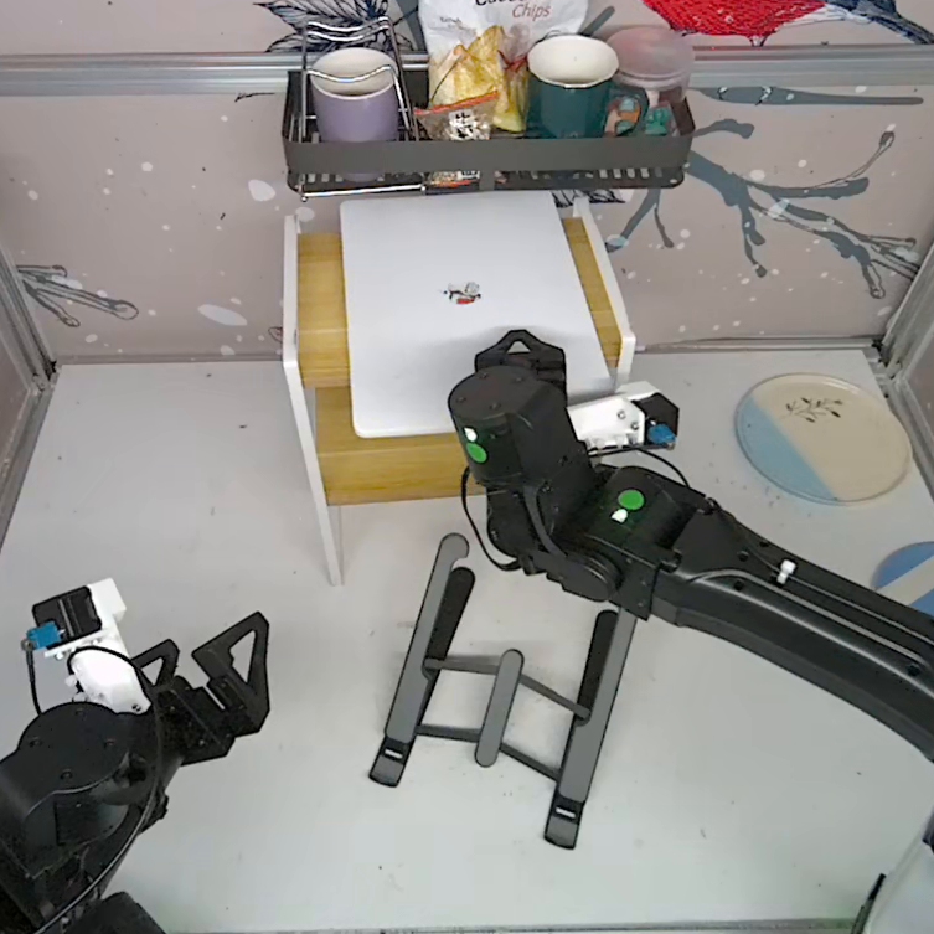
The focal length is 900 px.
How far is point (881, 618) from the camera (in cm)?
48.0
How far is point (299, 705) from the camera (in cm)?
91.2
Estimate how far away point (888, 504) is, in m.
1.079
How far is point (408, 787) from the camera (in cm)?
86.7
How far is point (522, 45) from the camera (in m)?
0.859
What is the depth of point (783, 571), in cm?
50.5
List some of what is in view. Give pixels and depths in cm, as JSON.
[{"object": "pink glass cup", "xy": [658, 60], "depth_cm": 86.1}, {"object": "grey folding laptop stand", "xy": [488, 702], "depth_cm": 86.3}, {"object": "dark green mug", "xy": [571, 83], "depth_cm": 81.2}, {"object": "lilac mug", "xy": [354, 88], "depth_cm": 82.2}]
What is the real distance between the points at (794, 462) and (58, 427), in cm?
94.3
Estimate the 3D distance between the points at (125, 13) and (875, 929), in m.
1.030
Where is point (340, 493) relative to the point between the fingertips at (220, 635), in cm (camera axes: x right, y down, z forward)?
7.3, -9.5, 20.4
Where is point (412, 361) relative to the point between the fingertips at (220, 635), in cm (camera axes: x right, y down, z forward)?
14.6, -21.4, 6.2
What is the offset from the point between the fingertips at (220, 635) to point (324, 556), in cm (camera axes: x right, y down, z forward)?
5.1, -2.3, 26.6
